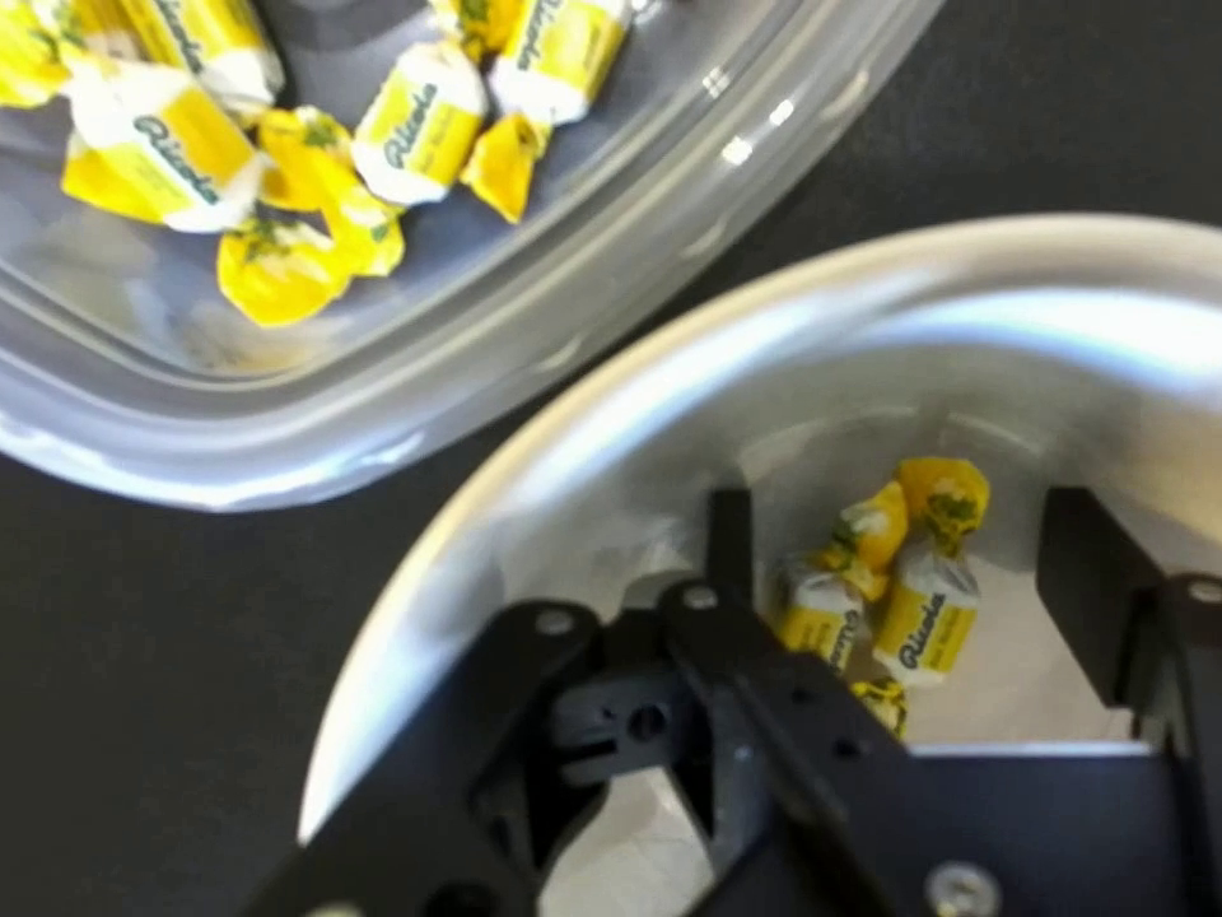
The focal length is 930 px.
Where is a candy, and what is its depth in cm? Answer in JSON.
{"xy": [419, 125], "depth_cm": 14.2}
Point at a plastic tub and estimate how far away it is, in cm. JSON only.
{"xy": [97, 367], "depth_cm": 11.5}
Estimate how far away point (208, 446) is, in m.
0.113
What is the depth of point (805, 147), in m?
0.115
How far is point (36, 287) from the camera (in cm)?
11.9
